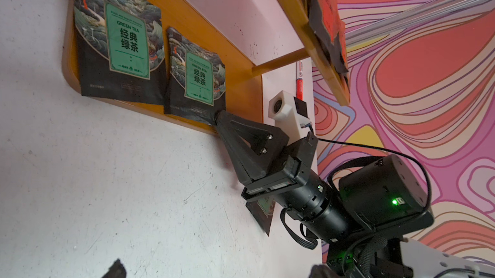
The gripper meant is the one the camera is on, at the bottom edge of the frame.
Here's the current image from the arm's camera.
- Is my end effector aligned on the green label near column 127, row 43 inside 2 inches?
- Nope.
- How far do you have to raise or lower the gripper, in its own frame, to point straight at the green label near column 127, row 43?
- 3.3 inches up.
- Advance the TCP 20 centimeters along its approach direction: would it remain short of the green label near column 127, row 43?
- Nope.
